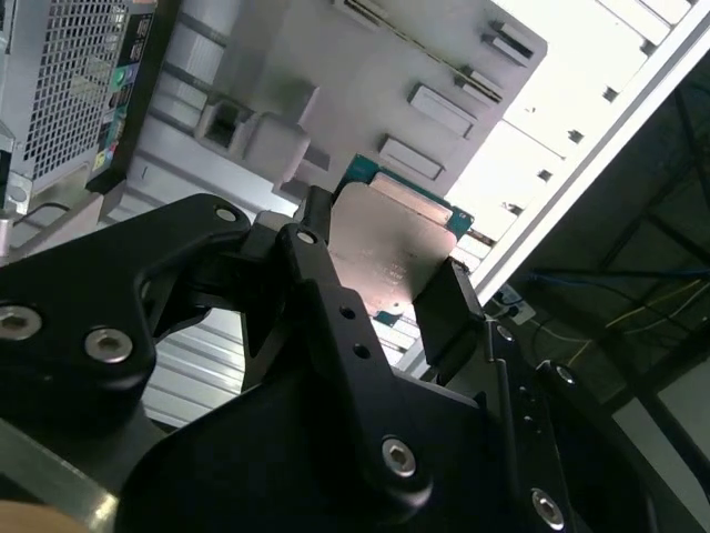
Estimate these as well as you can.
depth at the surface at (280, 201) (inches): 16.0
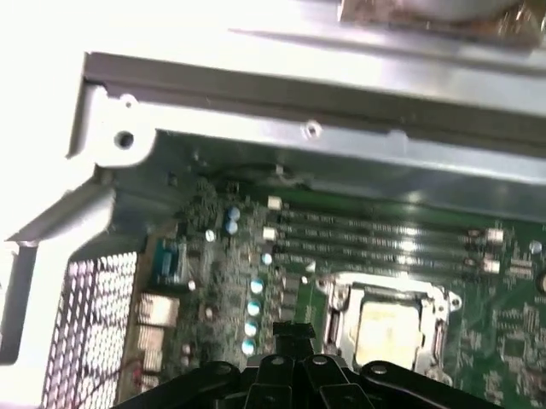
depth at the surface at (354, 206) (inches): 9.5
